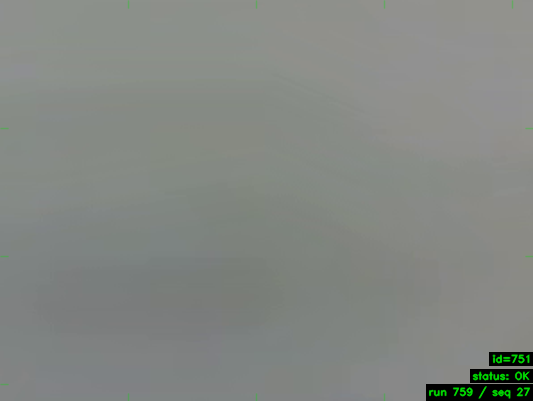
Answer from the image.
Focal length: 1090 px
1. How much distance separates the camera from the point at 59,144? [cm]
About 51.8 centimetres
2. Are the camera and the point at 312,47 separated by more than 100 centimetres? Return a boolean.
False
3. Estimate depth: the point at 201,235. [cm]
About 50.1 centimetres
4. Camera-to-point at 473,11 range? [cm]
About 57.3 centimetres
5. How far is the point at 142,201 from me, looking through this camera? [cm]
About 50.7 centimetres
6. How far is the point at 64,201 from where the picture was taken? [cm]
About 50.3 centimetres
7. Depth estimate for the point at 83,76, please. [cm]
About 53.7 centimetres
